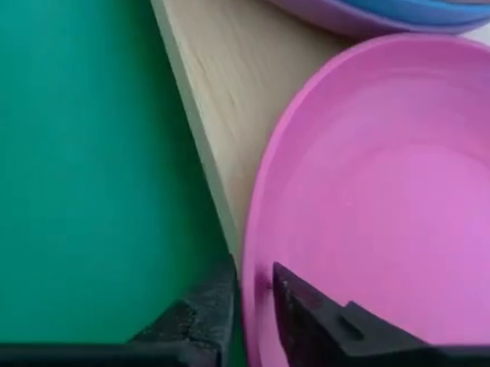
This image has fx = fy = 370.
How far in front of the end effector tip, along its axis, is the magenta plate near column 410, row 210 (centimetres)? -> 4.0 centimetres
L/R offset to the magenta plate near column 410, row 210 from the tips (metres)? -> 0.068 metres right
